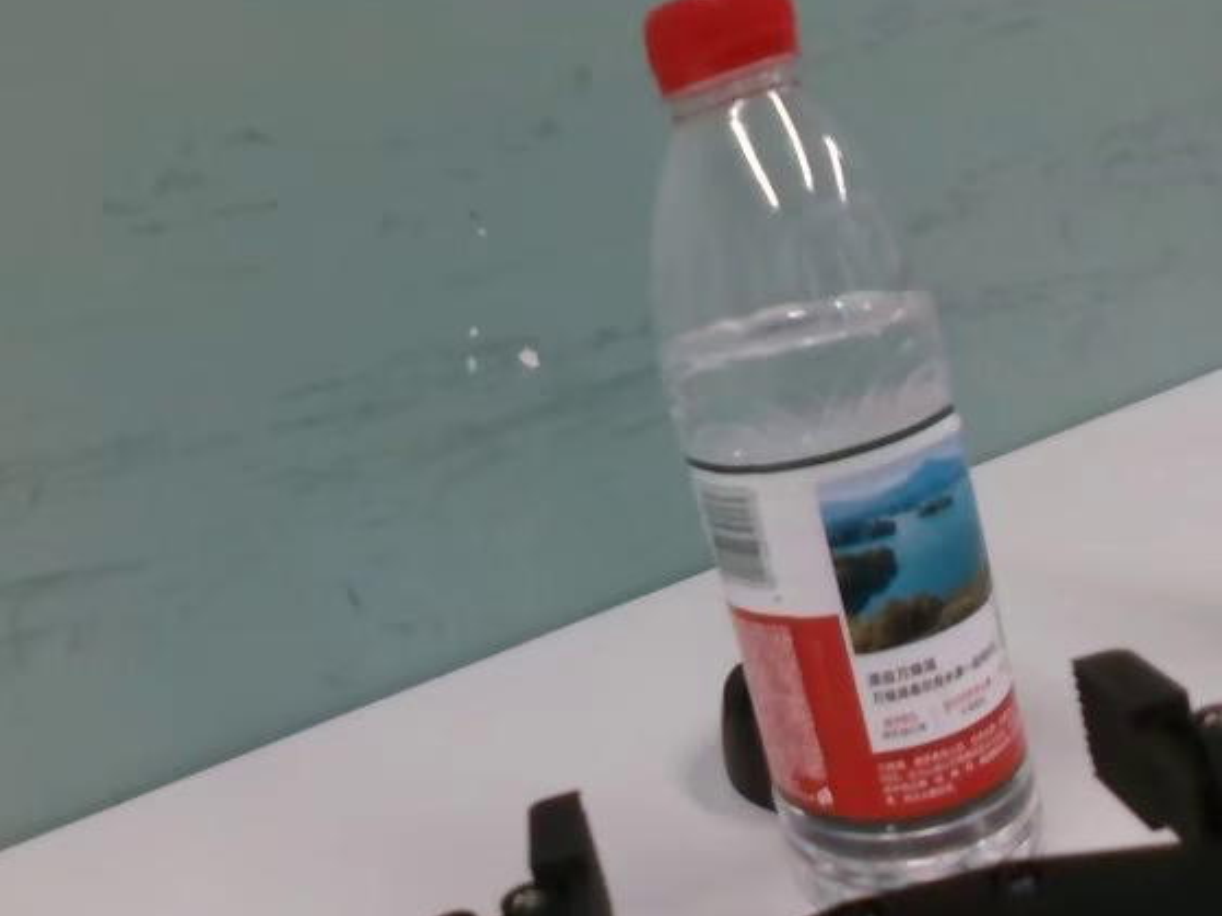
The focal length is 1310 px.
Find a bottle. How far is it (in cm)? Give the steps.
Location: (801, 348)
Opposite edges: (688, 460), (950, 401)
Size in the image = sqrt((950 - 688)^2 + (460 - 401)^2) = 269 px
Real size: about 5.9 cm
Distance = focal length * real size / size in the image = 1310 * 5.9 / 269 = 28.7 cm
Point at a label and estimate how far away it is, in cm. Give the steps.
Location: (851, 554)
Opposite edges: (827, 456), (903, 818)
Size in the image = sqrt((903 - 827)^2 + (818 - 456)^2) = 370 px
Real size: about 8.8 cm
Distance = focal length * real size / size in the image = 1310 * 8.8 / 370 = 31.2 cm
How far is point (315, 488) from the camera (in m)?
0.552
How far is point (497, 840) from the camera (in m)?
0.427
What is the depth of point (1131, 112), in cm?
67.4
